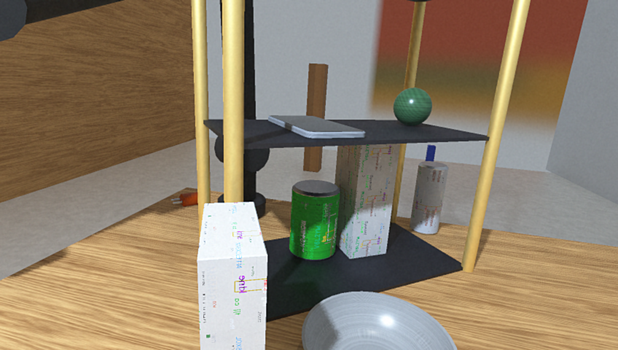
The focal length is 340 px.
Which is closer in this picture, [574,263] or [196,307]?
[196,307]

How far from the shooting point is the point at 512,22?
433mm

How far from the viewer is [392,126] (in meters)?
0.53

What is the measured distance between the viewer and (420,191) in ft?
2.07

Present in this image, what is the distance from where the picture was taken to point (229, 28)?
28.3 centimetres

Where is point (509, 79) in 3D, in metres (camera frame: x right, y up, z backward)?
(0.263, 0.126, -0.447)

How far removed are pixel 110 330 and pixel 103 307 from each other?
0.153 feet

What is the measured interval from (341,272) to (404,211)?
94.88 inches

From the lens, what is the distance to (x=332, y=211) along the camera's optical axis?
506mm

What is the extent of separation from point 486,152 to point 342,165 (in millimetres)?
206

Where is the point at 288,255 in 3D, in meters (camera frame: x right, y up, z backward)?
(-0.033, -0.126, -0.533)

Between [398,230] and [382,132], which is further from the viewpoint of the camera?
[398,230]

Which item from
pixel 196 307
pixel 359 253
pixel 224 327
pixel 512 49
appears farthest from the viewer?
pixel 359 253

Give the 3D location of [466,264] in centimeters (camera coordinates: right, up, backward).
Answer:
(24.2, -13.7, -52.3)

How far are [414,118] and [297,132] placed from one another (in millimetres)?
219

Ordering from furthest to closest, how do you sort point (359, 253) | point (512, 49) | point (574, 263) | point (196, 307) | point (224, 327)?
point (574, 263) > point (359, 253) > point (512, 49) > point (196, 307) > point (224, 327)

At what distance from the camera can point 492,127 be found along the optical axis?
0.47 metres

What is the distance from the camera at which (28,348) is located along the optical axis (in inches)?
13.25

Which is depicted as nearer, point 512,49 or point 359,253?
point 512,49

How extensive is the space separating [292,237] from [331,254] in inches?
2.67

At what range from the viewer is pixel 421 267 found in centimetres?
52.2

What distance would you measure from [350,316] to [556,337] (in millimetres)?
243

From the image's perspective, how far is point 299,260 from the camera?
0.52m
